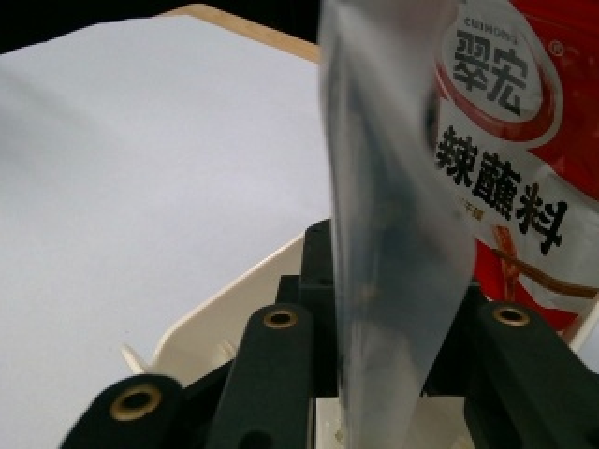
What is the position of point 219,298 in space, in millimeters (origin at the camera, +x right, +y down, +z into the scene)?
(-41, 39, 217)

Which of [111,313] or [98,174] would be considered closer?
[111,313]

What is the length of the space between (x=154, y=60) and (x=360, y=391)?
54.6 cm

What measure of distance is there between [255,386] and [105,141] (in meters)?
0.41

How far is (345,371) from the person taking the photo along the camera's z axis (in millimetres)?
78

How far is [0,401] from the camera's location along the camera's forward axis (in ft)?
0.79

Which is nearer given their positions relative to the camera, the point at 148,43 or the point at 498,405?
the point at 498,405

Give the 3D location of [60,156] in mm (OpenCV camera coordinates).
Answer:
(-221, -64, 398)

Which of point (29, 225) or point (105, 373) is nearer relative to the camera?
point (105, 373)

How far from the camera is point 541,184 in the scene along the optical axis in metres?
0.15

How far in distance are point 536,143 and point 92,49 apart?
0.58 m

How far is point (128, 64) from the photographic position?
1.726 ft

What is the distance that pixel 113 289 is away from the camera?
0.939 feet

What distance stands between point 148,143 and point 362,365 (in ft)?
1.24

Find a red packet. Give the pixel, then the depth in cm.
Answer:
(547, 113), 13.8 cm

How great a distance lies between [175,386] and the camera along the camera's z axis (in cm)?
6.2

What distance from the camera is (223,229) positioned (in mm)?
317

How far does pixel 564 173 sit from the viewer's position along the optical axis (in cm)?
14.1
